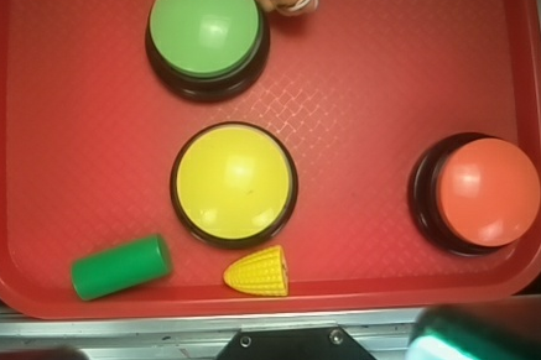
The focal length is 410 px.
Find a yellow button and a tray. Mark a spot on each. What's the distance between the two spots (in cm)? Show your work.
Yellow button: at (234, 183), depth ≈ 26.4 cm
Tray: at (32, 108), depth ≈ 29.4 cm
Difference across the image ≈ 16.3 cm
Depth difference = 29.4 - 26.4 = 3.0 cm
Distance = sqrt(difference across the image^2 + depth difference^2) = sqrt(16.3^2 + 3.0^2) = 16.6 cm
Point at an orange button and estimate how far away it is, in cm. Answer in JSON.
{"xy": [488, 191], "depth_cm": 26.5}
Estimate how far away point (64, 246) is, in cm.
29.1
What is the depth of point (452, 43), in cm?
30.6
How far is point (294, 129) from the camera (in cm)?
30.0
